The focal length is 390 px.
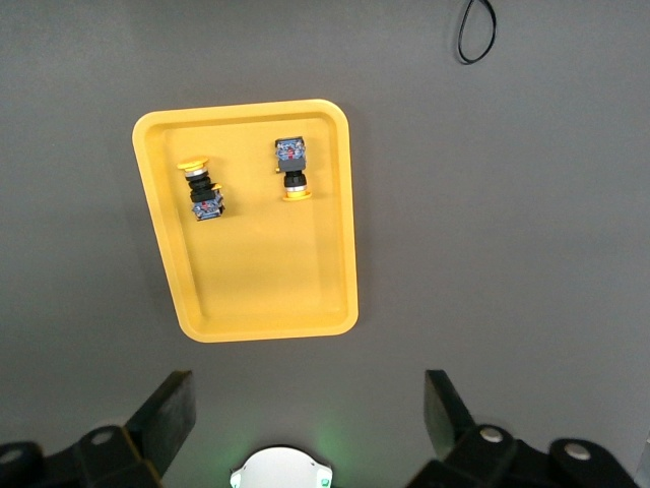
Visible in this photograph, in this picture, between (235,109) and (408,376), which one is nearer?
(235,109)

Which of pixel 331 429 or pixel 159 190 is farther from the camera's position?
pixel 331 429

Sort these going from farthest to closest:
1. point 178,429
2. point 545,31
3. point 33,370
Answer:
point 33,370, point 545,31, point 178,429

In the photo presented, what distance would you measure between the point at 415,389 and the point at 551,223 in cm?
34.6

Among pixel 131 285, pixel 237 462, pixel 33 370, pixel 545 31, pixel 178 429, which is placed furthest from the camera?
pixel 237 462

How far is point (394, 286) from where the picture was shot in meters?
0.596

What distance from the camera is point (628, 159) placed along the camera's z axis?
0.526 m

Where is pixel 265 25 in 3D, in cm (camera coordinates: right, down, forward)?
(-7.4, -26.1, 46.3)

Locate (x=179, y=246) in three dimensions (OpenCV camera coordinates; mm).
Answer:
(-210, 2, 553)

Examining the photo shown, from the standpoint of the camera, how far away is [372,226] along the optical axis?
1.836 ft

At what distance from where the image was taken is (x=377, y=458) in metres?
0.733

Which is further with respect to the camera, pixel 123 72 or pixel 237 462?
pixel 237 462

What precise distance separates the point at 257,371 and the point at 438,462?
606 mm

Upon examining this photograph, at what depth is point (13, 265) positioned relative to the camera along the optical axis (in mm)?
579

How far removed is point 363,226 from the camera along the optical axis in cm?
56.0

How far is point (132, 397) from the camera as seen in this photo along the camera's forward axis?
0.674 m

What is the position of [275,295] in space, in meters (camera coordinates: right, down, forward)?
(-0.080, 0.076, 0.599)

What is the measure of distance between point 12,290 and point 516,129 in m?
0.765

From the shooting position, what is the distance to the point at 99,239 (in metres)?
0.564

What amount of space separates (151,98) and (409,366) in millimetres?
552

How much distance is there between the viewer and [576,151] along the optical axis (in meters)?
0.522

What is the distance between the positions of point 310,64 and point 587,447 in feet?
1.568

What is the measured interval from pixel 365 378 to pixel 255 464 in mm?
253
